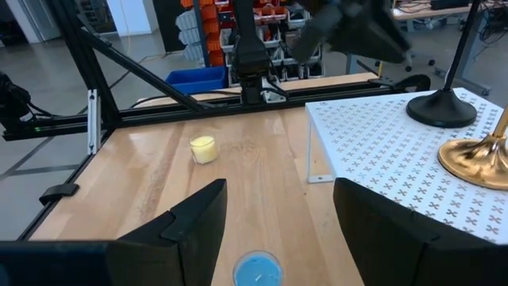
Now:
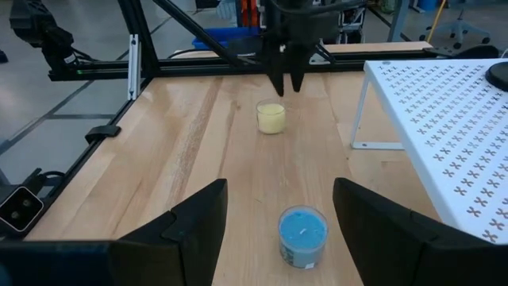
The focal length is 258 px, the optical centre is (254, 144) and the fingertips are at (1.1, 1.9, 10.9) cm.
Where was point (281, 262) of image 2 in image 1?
out of view
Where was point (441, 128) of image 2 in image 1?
[367, 164]
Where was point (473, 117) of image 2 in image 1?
[395, 151]
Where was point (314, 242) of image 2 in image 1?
out of view
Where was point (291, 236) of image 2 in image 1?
[247, 284]
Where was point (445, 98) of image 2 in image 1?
[372, 135]
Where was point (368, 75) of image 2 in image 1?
[309, 116]
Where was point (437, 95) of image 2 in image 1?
[366, 132]
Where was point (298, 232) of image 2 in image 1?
[254, 279]
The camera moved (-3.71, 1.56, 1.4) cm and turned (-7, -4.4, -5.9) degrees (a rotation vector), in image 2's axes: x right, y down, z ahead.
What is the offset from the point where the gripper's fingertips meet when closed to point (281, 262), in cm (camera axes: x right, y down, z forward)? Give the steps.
In image 1: out of view, so can't triangulate
Estimated depth ≈ 27.6 cm
Right of the camera = (x - centre x) × depth / focal length = (281 - 254) × 27.6 / 258 = 2.9 cm
Down from the camera = (y - centre y) × depth / focal length = (262 - 144) × 27.6 / 258 = 12.6 cm
From the fingertips = (right, down, depth) - fingertips = (2.9, 12.6, 27.6) - (1.1, 1.9, 10.9) = (1.8, 10.7, 16.7) cm
If I closed now, would that point be between the fingertips? no
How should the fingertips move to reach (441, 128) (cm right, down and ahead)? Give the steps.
In image 1: (367, 164)
Lens distortion: small
With the camera's turn undone = (367, 164) rotated by (7, 4.4, 5.9) degrees = (390, 146)
Disparity in x = 390 - 441 = -51 px
Pixels from centre = 390 - 254 = 136 px
Depth = (focal length × move right - pixels from centre × move ahead) / disparity = (258 × (-3.71) - 136 × 1.4) / (-51) = (-957.18 - 190.4) / (-51) = -1147.58 / (-51) = 22.5 cm
Right of the camera ≈ 16.5 cm
Down from the camera ≈ -1.5 cm
From the fingertips = (right, down, depth) - fingertips = (16.5, -1.5, 22.5) - (1.1, 1.9, 10.9) = (15.4, -3.4, 11.6) cm
If I closed now, would that point be between the fingertips? no
